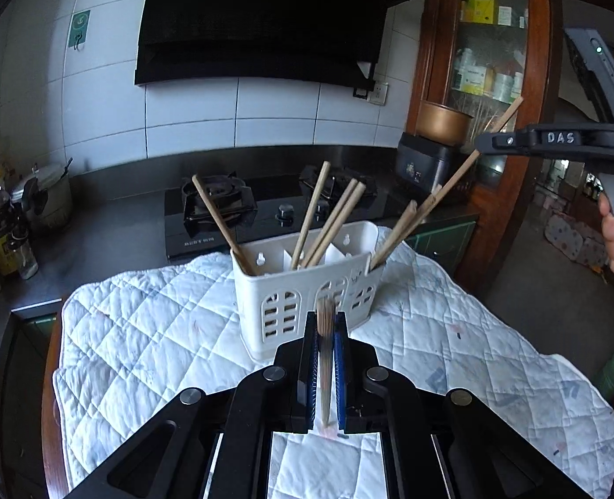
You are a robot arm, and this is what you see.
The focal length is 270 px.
The distance from the camera to the surface at [115, 182] is 29.3 inches.
The estimated depth of the surface at [288, 294] from the camera is 11.1 inches.
Ranking the surface at [230, 211] and the surface at [326, 100] by depth, the farther comes out as the surface at [326, 100].
The image puts the surface at [225, 137] at a depth of 35.3 inches.
The distance from the camera to the surface at [186, 42] comes out to 23.6 inches.
The direct distance between the surface at [186, 42] and the surface at [288, 294] works out to 33.2 inches.
From where the picture was taken, the surface at [124, 171] is about 29.4 inches away.
Between the surface at [225, 137] and the surface at [124, 171], the distance is 15.2 inches.
